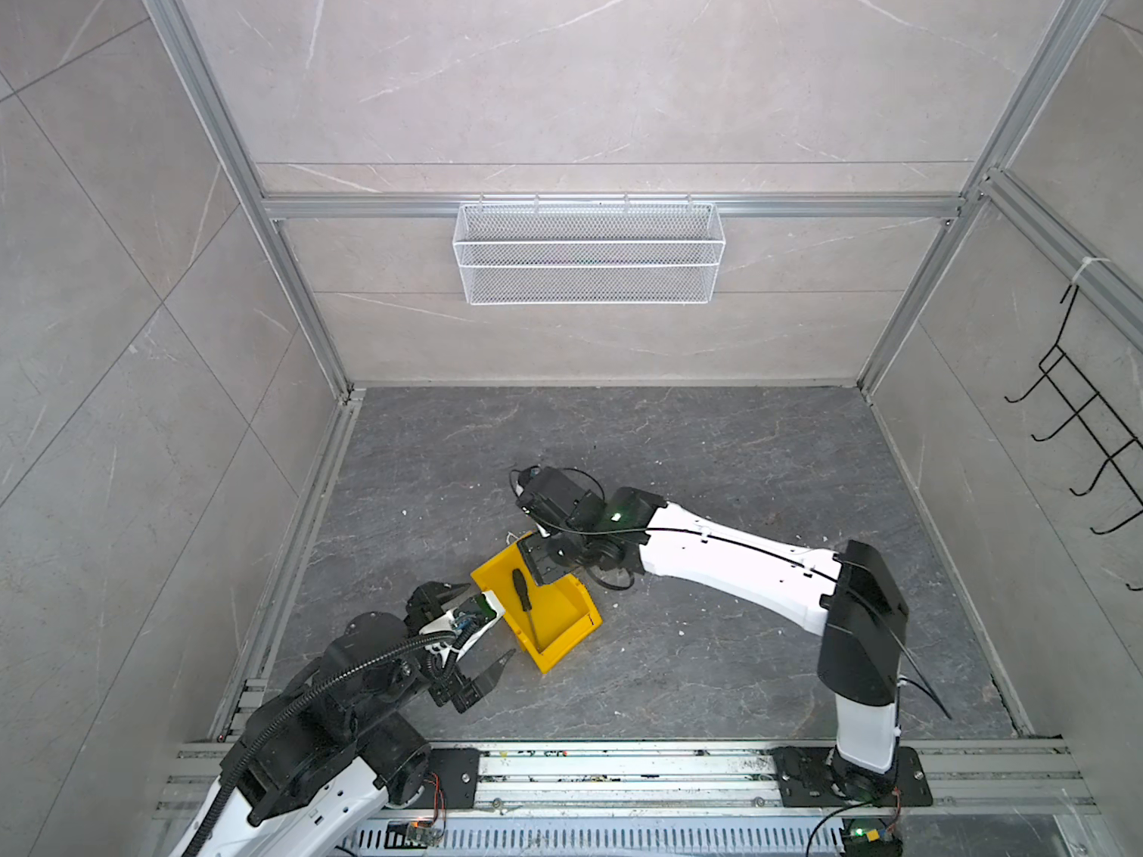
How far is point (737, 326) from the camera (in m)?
1.16
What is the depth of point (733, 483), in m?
1.06
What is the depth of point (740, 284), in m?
1.07
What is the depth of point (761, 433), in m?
1.15
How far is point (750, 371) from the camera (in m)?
1.25
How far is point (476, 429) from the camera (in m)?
1.16
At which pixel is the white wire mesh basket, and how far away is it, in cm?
(513, 250), 92.4 cm
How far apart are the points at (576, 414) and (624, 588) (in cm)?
56.0
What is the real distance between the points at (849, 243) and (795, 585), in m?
0.78
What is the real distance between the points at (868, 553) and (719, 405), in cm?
73.4
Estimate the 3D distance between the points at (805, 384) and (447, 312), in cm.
81.4
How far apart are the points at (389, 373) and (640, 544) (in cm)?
89.8
